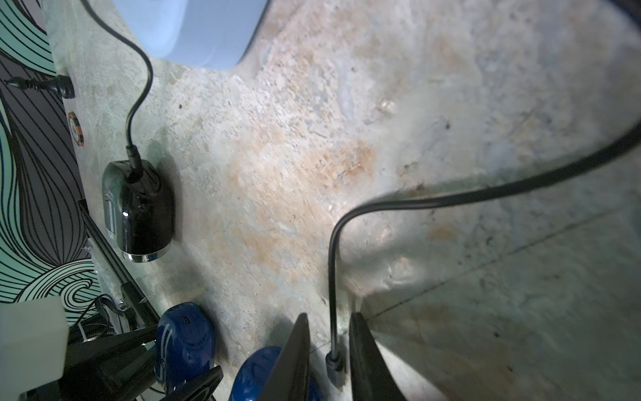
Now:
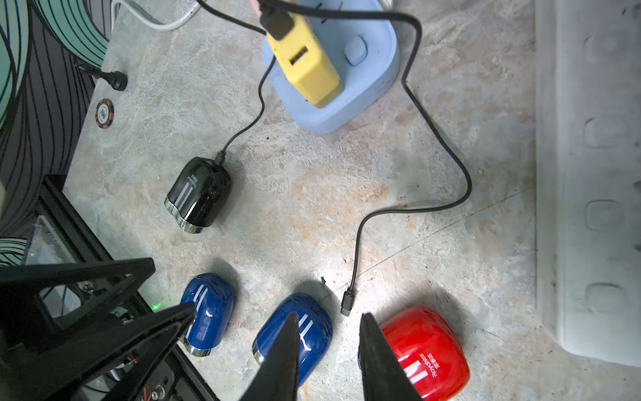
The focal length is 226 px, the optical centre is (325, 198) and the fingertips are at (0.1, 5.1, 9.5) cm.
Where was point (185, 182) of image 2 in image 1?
[107, 202]
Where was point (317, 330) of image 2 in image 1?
out of view
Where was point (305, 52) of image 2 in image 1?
out of view
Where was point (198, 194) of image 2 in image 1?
[123, 214]
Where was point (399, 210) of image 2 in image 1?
[406, 202]
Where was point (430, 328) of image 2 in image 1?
out of view
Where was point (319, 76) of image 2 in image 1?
out of view
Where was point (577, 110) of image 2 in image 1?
out of view
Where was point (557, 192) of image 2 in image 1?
out of view
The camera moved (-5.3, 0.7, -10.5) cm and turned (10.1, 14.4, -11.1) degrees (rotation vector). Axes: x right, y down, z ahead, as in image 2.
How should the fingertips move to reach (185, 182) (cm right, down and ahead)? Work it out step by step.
In image 1: (107, 202)
Lens distortion: small
Corrected for the turn = (107, 202) rotated by (-10.1, -14.4, 11.1) degrees = (-41, 186)
Parallax in x = -41 - 185 = -226 px
Pixels from centre = -41 - 325 = -366 px
Depth = (focal length · move right - pixels from centre · move ahead) / parallax = (226 · (-5.3) - (-366) · (-10.5)) / (-226) = (-1197.8 - 3843) / (-226) = -5040.8 / (-226) = 22.3 cm
Right of the camera ≈ -14.0 cm
Down from the camera ≈ -1.4 cm
Offset = (right, down, depth) - fingertips = (-14.0, -1.4, 22.3) - (0.1, 5.1, 9.5) = (-14.1, -6.5, 12.8) cm
Would the fingertips close on that exact spot? no
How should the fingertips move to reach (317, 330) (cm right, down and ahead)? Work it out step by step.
In image 1: out of view, so can't triangulate
Depth by eye ≈ 18.2 cm
Right of the camera ≈ -0.7 cm
Down from the camera ≈ 10.0 cm
Offset = (right, down, depth) - fingertips = (-0.7, 10.0, 18.2) - (0.1, 5.1, 9.5) = (-0.8, 4.9, 8.7) cm
Would the fingertips close on that exact spot? no
